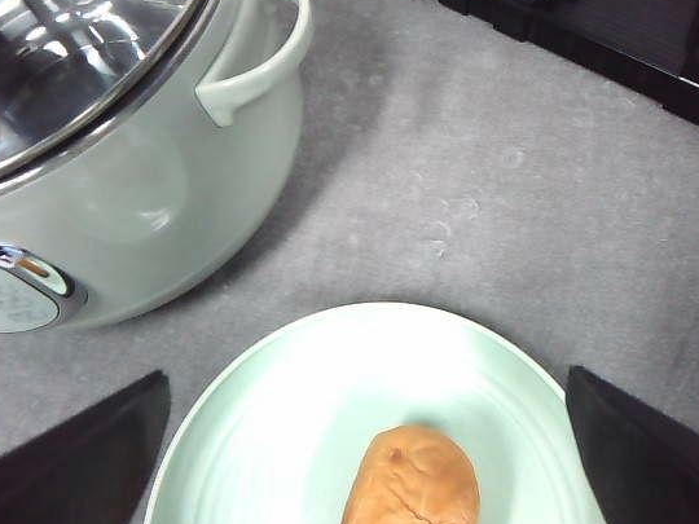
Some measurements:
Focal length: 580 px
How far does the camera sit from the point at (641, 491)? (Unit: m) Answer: about 0.095 m
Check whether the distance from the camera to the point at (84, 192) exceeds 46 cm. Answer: nope
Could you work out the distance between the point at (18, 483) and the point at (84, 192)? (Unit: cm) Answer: about 17.0 cm
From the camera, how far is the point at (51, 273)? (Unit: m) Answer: about 0.255 m
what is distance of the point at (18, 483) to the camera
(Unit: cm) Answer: about 8.2 cm
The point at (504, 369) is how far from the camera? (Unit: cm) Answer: about 27.2 cm
